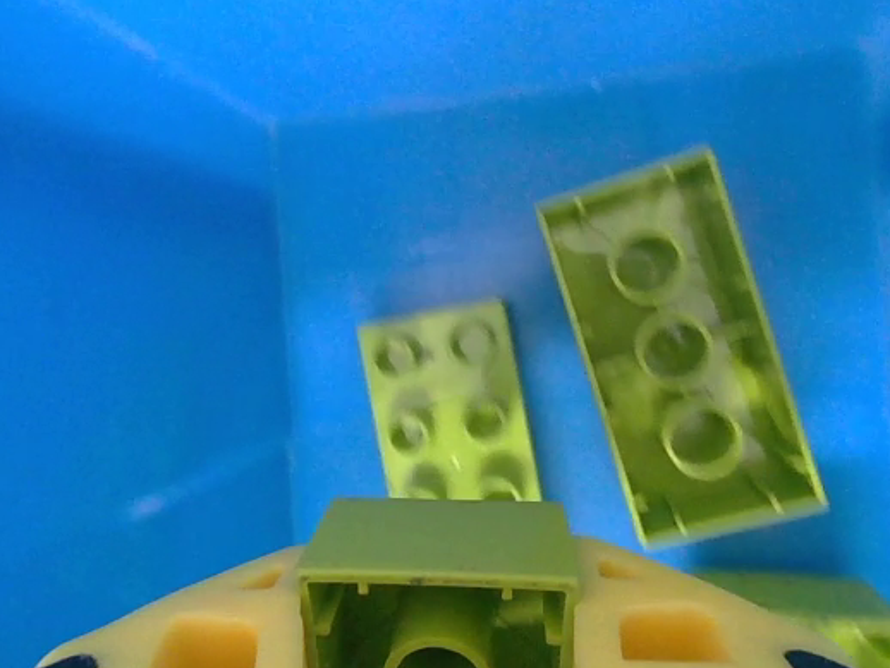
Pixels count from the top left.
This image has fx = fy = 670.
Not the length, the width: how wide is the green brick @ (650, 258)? ~31 mm.
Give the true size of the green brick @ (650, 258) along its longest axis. ~65 mm.
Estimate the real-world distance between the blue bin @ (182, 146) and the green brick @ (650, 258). ~88 mm.
